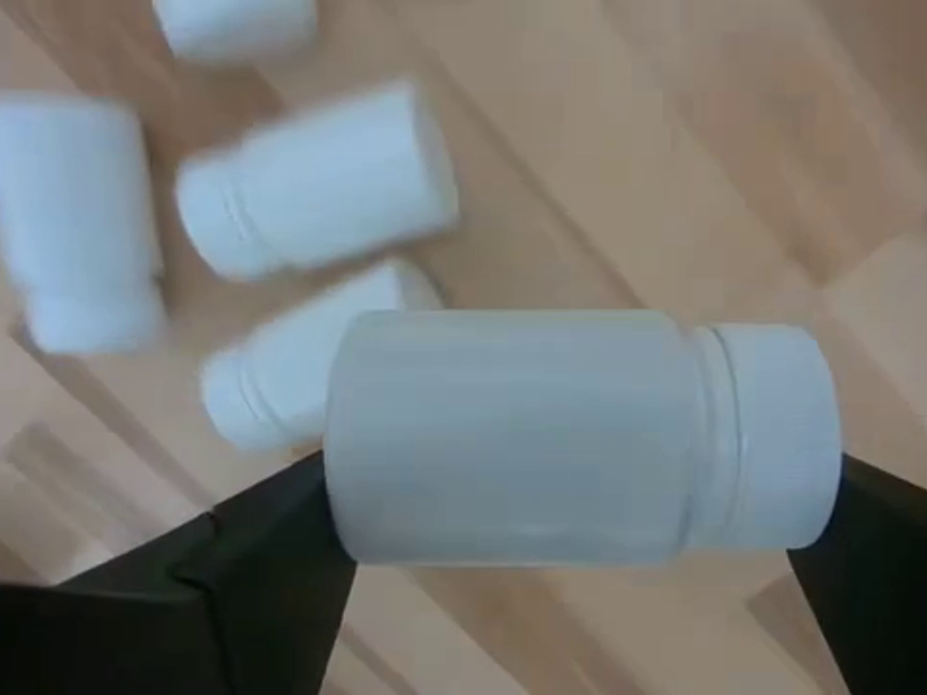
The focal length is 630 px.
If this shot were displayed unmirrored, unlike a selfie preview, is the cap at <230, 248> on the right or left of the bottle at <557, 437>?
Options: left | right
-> left
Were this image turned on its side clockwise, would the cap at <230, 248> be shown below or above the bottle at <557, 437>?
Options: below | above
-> above
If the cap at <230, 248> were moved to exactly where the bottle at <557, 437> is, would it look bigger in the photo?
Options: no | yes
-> yes
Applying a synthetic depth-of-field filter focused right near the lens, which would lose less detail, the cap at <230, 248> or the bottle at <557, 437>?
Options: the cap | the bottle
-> the bottle
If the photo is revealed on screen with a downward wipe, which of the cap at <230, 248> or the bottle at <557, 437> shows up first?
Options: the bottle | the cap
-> the cap
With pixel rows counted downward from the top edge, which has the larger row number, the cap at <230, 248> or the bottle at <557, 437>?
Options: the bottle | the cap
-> the bottle
